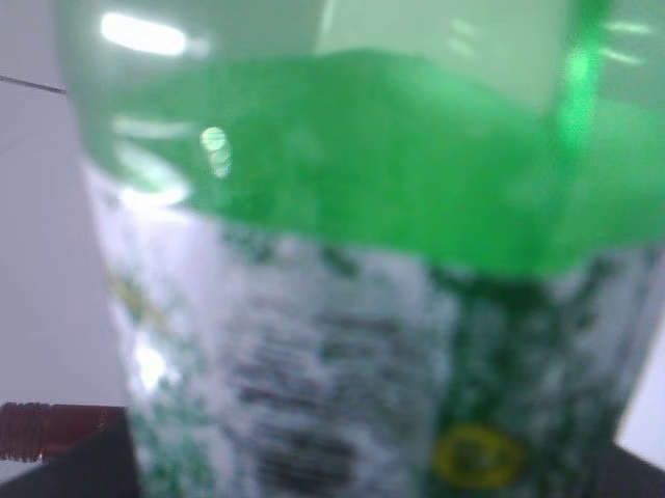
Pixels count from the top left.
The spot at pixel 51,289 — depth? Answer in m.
0.437 metres
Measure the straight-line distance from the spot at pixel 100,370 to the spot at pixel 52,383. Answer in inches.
1.7 inches
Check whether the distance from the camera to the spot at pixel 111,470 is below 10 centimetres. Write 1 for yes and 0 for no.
1
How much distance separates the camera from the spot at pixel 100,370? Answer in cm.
47.3 centimetres
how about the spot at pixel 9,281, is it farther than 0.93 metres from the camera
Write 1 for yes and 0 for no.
0
